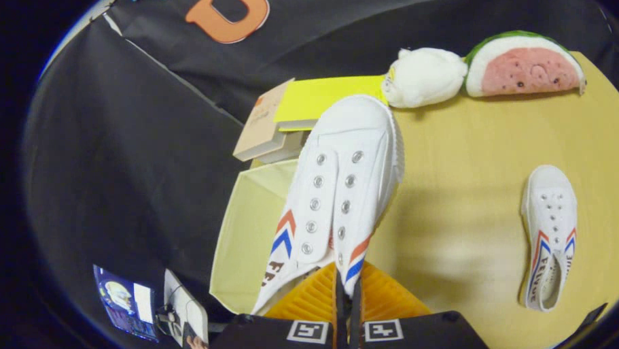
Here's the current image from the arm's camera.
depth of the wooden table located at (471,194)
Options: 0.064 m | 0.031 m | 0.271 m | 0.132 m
0.271 m
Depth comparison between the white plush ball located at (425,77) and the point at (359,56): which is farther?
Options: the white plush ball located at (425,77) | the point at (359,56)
the point at (359,56)
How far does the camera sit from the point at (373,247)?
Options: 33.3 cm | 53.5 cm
33.3 cm
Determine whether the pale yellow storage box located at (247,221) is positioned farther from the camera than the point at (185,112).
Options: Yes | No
No
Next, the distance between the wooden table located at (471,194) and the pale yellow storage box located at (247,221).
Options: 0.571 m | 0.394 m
0.394 m
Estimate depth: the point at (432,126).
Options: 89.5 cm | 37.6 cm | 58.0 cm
37.6 cm
